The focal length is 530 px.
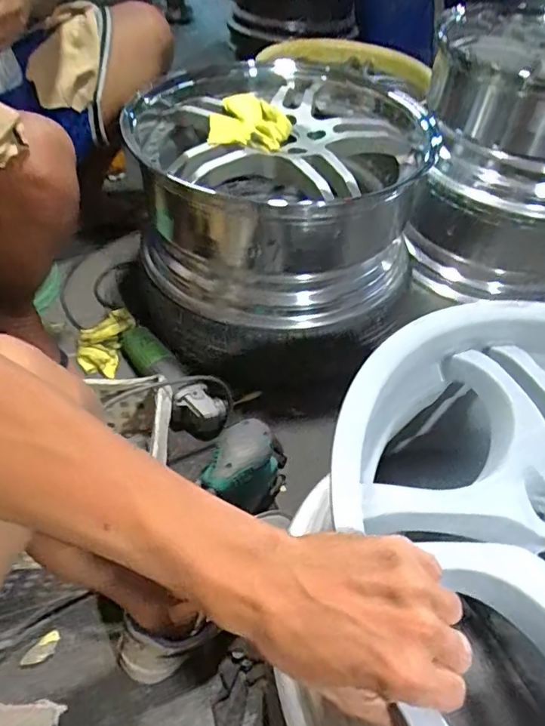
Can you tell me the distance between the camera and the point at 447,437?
0.625 metres

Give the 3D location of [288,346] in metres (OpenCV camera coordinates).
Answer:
(0.027, -0.028, 0.882)

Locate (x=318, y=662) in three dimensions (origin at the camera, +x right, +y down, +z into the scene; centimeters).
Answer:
(2.2, 14.6, 25.8)

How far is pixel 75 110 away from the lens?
39.05 inches

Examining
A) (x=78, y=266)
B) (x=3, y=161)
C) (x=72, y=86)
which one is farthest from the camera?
(x=78, y=266)

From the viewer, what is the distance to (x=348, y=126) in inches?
34.91

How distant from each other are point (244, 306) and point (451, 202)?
1.827 feet

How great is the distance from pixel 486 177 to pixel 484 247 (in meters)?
0.150

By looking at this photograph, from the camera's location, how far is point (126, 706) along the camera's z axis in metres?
0.617

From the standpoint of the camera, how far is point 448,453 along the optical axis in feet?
2.079

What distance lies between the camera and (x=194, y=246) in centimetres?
86.5

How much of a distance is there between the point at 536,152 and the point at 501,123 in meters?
0.084

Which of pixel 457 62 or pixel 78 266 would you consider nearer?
pixel 457 62

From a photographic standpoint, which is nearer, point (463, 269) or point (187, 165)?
point (187, 165)

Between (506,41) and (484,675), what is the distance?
1.084 meters

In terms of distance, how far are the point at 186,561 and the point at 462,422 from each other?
1.445ft

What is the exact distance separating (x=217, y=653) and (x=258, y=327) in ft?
1.538

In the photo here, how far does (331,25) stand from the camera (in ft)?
6.204

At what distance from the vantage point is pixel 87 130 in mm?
1062

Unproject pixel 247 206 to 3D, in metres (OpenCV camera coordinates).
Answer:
(-0.036, -0.228, 0.772)

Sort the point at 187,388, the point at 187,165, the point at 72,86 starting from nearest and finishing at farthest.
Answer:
the point at 187,165 < the point at 187,388 < the point at 72,86

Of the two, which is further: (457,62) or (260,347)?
(457,62)

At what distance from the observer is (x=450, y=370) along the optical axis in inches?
19.60
